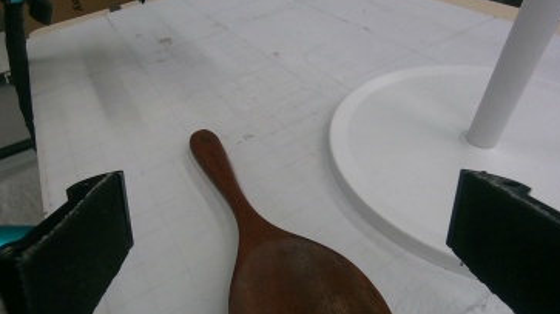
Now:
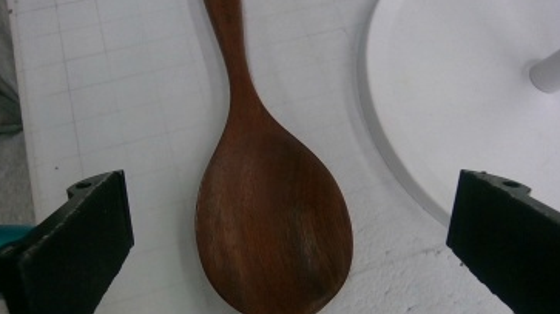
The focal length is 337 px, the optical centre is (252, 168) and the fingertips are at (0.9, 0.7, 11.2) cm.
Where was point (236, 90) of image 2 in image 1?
[240, 215]
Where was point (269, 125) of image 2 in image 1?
[276, 233]
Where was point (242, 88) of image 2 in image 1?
[245, 212]
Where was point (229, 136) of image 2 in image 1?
[243, 253]
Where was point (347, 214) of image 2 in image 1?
[376, 289]
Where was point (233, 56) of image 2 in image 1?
[231, 191]
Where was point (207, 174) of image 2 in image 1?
[232, 292]
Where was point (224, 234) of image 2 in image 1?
out of view
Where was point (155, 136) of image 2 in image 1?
[177, 275]
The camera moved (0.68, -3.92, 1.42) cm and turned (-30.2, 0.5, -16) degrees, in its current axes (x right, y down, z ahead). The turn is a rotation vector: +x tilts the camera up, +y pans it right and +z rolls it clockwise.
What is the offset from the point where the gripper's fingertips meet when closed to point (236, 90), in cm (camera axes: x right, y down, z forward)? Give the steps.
Same point in image 1: (240, 215)
Lens distortion: small
Corrected for the turn = (240, 215) rotated by (30.2, -0.5, 16) degrees = (249, 26)
Disparity in y = 26 - 90 = -64 px
Pixels from centre = 26 - 168 = -142 px
Depth = (focal length × move down - pixels from centre × move ahead) / disparity = (337 × (-3.92) - (-142) × 1.42) / (-64) = (-1321.04 - (-201.64)) / (-64) = -1119.4 / (-64) = 17.5 cm
Right of the camera = (x - centre x) × depth / focal length = (236 - 252) × 17.5 / 337 = -0.8 cm
Down from the camera = (y - centre y) × depth / focal length = (90 - 168) × 17.5 / 337 = -4.1 cm
From the fingertips = (right, down, depth) - fingertips = (-0.8, -4.1, 17.5) - (0.9, 0.7, 11.2) = (-1.7, -4.8, 6.3) cm
Is that point where the fingertips would close? no
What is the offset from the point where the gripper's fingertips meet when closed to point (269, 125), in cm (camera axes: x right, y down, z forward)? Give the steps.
Same point in image 1: (276, 233)
Lens distortion: small
Corrected for the turn = (276, 233) rotated by (30.2, -0.5, 16) degrees = (280, 57)
Disparity in y = 57 - 125 = -68 px
Pixels from centre = 57 - 168 = -111 px
Depth = (focal length × move down - pixels from centre × move ahead) / disparity = (337 × (-3.92) - (-111) × 1.42) / (-68) = (-1321.04 - (-157.62)) / (-68) = -1163.42 / (-68) = 17.1 cm
Right of the camera = (x - centre x) × depth / focal length = (269 - 252) × 17.1 / 337 = 0.9 cm
Down from the camera = (y - centre y) × depth / focal length = (125 - 168) × 17.1 / 337 = -2.2 cm
From the fingertips = (right, down, depth) - fingertips = (0.9, -2.2, 17.1) - (0.9, 0.7, 11.2) = (0.0, -2.9, 5.9) cm
Is that point where the fingertips would close? no
